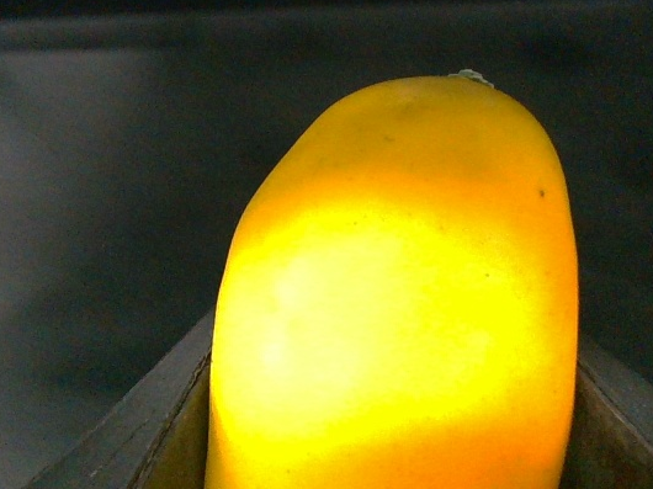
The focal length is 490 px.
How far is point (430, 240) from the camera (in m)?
0.066
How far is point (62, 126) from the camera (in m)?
0.538
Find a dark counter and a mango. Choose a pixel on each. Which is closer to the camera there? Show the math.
Dark counter: at (89, 145), depth ~ 51.6 cm
Mango: at (398, 293), depth ~ 6.4 cm
Depths: 6.4 < 51.6
Closer: mango
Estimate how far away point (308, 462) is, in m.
0.063
